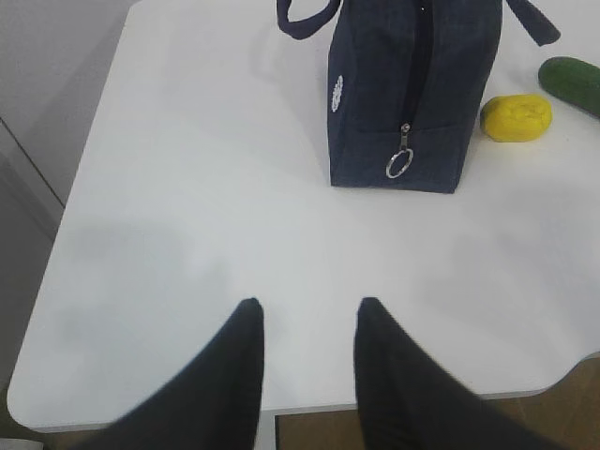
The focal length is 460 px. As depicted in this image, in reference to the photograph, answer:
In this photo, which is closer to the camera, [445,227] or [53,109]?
[445,227]

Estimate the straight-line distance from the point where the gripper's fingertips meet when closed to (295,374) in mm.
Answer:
256

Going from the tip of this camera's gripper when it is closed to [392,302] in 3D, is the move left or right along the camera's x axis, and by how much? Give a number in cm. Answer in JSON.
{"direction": "right", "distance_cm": 7.6}

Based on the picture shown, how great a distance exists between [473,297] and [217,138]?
309 mm

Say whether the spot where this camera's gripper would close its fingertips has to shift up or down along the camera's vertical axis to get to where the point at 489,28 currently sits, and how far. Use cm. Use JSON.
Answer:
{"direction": "up", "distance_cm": 17.2}

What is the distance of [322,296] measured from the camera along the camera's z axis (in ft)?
1.300

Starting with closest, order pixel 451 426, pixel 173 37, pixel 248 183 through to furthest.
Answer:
pixel 451 426 → pixel 248 183 → pixel 173 37

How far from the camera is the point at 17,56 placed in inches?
26.01

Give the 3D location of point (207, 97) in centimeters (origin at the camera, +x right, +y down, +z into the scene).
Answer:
(-11.1, -13.4, 55.5)

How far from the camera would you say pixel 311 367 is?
1.186 ft

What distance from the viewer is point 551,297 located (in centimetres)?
38.6

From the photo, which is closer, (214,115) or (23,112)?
(214,115)

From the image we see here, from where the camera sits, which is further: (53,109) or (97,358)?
(53,109)

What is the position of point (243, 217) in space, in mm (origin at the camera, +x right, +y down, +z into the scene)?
(-55, 7, 449)

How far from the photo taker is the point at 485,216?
0.436 m

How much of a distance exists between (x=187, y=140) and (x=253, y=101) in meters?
0.092

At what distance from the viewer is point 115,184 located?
0.480m

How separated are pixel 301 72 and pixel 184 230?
0.257m

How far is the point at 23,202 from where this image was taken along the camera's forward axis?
0.840m

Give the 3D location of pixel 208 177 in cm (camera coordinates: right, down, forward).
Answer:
(-9.5, -3.3, 48.1)

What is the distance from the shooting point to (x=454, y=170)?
44.1cm

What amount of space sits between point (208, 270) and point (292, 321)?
0.299 ft

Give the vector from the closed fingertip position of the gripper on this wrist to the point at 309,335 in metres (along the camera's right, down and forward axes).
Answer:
(0.005, 0.067, 0.257)

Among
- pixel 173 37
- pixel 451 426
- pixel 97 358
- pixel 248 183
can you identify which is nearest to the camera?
pixel 451 426

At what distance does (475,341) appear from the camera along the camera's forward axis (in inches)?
14.49

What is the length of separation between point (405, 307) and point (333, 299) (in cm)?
6.1

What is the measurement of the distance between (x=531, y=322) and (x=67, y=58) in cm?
68.9
